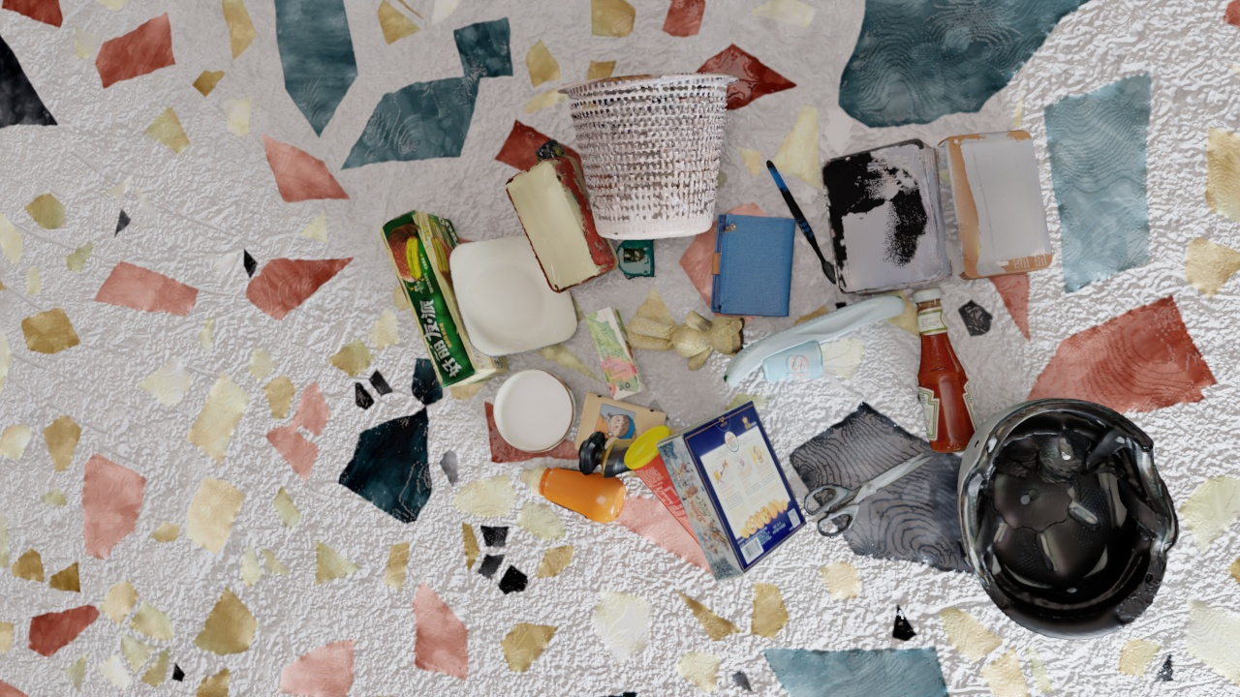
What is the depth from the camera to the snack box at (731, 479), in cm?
111.3
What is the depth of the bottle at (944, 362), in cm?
111.8
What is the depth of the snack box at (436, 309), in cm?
122.5
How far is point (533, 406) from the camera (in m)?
1.194
